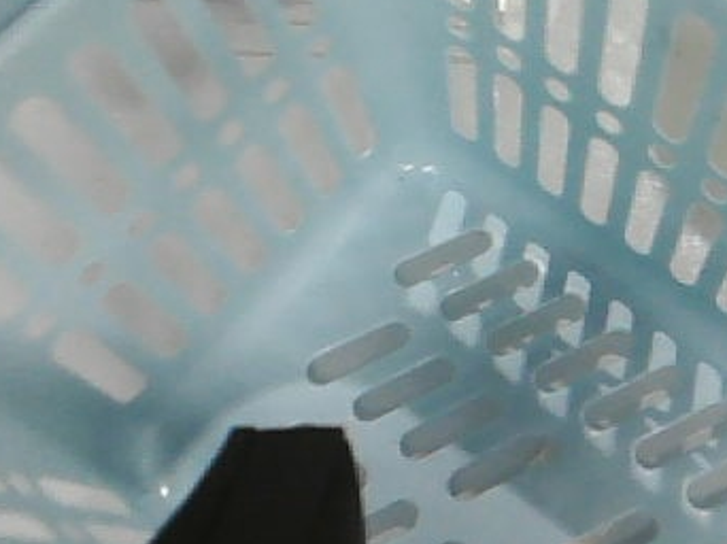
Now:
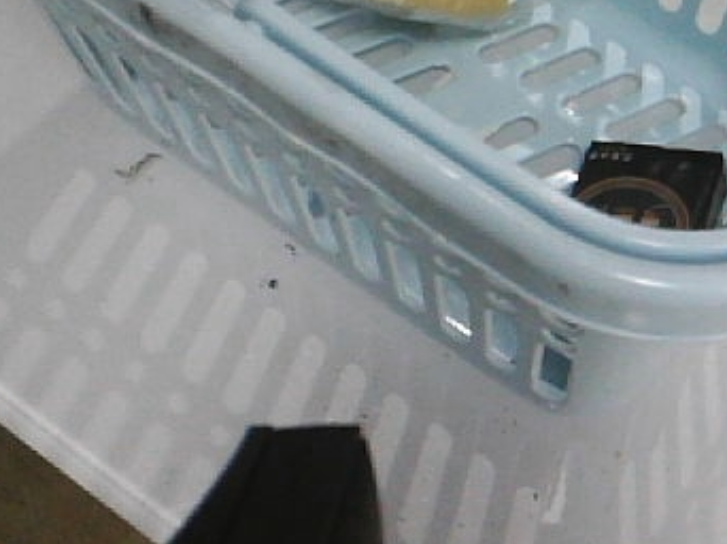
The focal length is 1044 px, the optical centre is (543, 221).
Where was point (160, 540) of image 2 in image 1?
out of view
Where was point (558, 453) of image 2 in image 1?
out of view
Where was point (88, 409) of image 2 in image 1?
out of view
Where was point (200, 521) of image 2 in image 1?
on the gripper
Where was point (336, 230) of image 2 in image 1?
out of view
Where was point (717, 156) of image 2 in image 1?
out of view
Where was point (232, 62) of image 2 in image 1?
out of view
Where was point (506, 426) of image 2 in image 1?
out of view
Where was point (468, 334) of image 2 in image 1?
out of view
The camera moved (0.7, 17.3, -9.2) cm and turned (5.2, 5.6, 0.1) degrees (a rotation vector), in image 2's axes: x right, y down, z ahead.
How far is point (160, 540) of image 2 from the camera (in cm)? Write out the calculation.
Match in image 1: out of view, so can't triangulate
Depth ≈ 35.0 cm
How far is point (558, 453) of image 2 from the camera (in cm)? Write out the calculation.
Match in image 1: out of view, so can't triangulate
Depth ≈ 37.5 cm
